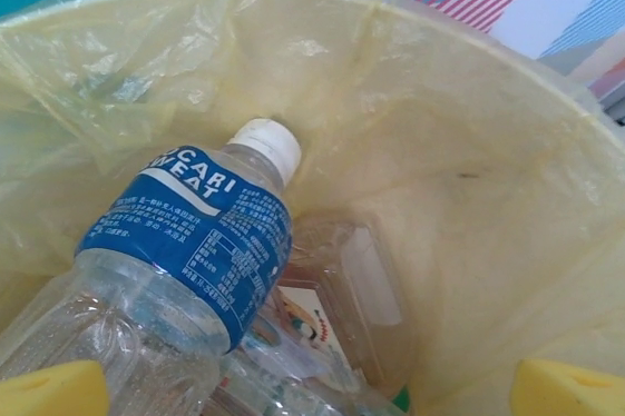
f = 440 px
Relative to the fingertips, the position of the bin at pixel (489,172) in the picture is higher.
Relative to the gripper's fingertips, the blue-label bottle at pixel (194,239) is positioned 3 centimeters left, 1 centimeter up and 4 centimeters forward.
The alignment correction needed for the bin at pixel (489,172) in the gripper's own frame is 7 centimeters right and 1 centimeter up.
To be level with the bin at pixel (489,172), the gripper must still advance 9 centimeters.
